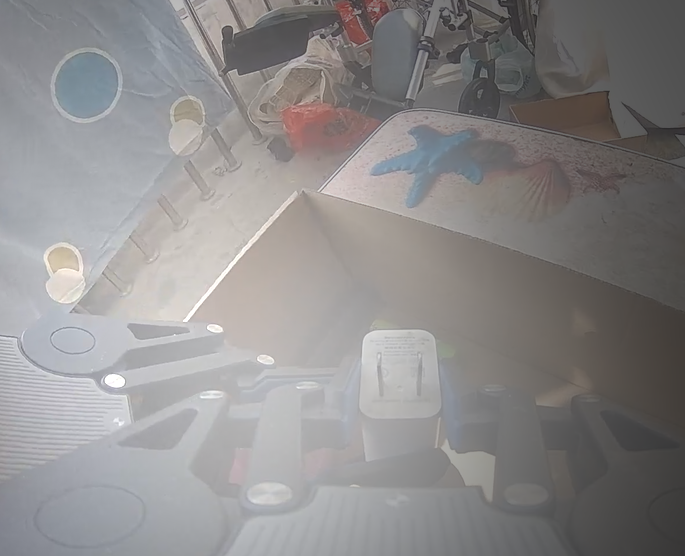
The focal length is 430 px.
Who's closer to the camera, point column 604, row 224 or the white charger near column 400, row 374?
The white charger near column 400, row 374 is nearer the lens.
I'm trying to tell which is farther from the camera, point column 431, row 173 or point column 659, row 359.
That would be point column 431, row 173.
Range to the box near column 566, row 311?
It's about 19.4 centimetres away.
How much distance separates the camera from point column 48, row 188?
Point column 48, row 188 sits about 100.9 centimetres away.
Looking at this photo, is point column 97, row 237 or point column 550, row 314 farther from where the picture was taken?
Point column 97, row 237 is the farther one.
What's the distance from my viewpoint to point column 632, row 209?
Approximately 30.7 centimetres.
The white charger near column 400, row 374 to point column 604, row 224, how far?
roughly 27.2 centimetres
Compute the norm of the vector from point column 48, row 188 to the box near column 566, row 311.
Best guess: 127.5 centimetres.
